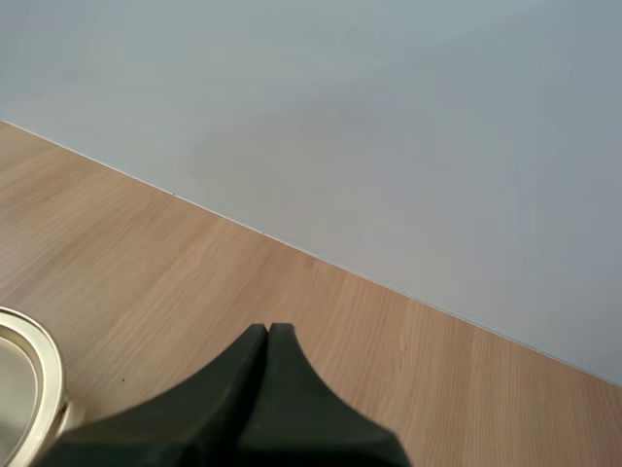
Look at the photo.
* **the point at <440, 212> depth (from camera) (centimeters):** 37.9
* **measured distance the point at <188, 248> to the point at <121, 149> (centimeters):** 17.1
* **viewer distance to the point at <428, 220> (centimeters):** 38.9
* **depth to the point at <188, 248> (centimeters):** 45.4
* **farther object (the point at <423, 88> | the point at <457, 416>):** point at <457, 416>
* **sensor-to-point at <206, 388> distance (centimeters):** 7.3
